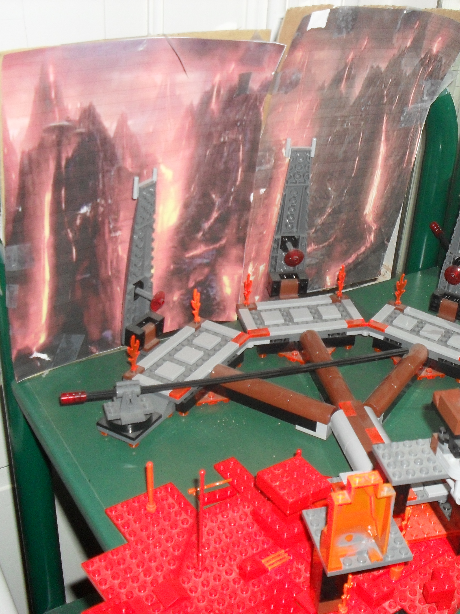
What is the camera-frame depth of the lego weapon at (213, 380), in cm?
58.9
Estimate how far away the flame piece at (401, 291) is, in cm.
70.0
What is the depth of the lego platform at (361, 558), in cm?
45.7
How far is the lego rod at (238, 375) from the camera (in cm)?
58.9
